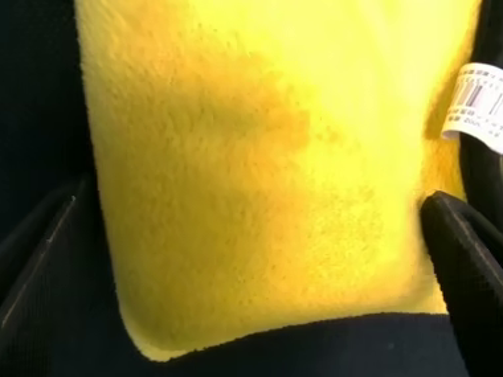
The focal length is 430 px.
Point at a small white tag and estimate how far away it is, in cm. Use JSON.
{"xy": [493, 99], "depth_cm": 12.0}
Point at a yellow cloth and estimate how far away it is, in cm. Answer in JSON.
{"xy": [266, 99], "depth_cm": 9.8}
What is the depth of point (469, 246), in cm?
9.3
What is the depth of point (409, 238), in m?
0.113
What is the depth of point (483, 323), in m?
0.087
